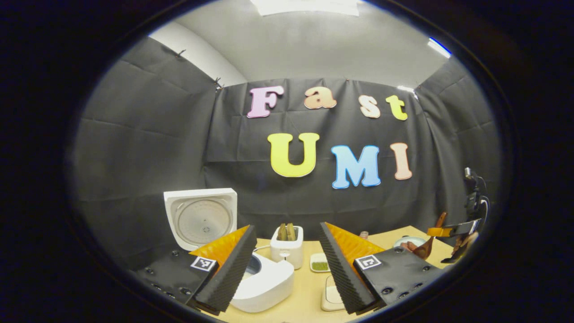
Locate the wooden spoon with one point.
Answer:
(423,249)

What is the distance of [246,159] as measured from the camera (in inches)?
39.52

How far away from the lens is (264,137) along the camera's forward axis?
1.022 m

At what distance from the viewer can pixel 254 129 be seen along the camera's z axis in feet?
3.418

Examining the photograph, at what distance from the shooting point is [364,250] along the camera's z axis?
7.9 cm

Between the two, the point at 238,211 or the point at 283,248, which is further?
the point at 238,211

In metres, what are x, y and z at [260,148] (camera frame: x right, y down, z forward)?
(-0.199, -0.134, 1.006)

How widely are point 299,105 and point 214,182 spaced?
3.173 ft

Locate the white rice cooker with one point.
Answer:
[264,282]

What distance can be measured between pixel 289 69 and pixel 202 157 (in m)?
2.473

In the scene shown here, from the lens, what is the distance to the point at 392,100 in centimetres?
90.7

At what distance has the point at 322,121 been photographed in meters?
1.001

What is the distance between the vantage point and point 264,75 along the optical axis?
7.812ft

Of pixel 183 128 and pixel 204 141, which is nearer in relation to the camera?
pixel 183 128

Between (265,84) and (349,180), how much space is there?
45.99 inches

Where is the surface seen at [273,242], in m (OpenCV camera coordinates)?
(-0.061, 0.354, 0.498)

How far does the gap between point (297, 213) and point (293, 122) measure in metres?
0.749

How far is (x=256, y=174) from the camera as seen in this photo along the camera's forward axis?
0.986 metres

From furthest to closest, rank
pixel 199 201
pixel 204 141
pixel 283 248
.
1. pixel 204 141
2. pixel 283 248
3. pixel 199 201
